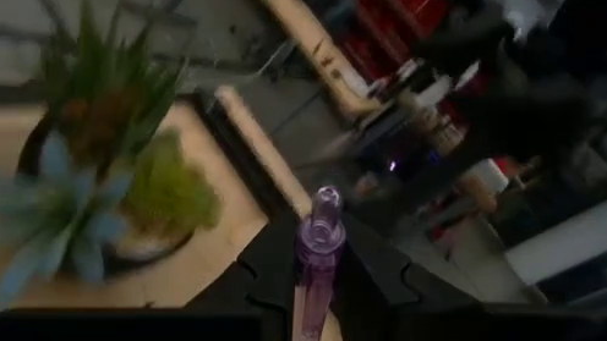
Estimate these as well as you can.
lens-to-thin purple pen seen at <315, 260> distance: 85 mm.
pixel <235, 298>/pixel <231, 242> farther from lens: Pixel <231, 242>.
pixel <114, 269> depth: 190 mm.
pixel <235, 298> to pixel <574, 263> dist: 5236 mm.
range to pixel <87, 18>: 194 mm.
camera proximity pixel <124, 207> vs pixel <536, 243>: Pixel <124, 207>.
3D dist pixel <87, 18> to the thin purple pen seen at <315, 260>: 185 mm.
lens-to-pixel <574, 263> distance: 4350 mm.
